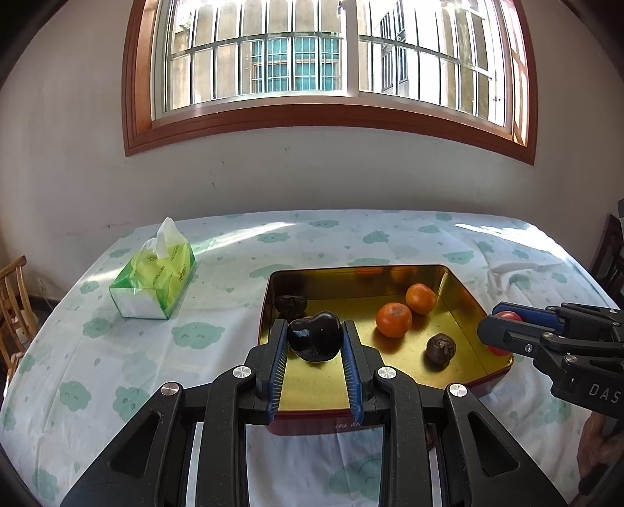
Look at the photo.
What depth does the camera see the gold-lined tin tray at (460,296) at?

25.9cm.

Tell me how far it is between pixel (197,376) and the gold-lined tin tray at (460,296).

31.7cm.

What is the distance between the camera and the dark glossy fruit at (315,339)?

11.0cm.

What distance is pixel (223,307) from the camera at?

30.1cm.

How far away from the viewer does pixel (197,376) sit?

20.8cm.

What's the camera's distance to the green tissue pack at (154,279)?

26.6cm.

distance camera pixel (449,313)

28.5cm.

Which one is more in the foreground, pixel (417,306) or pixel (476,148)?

Pixel (417,306).

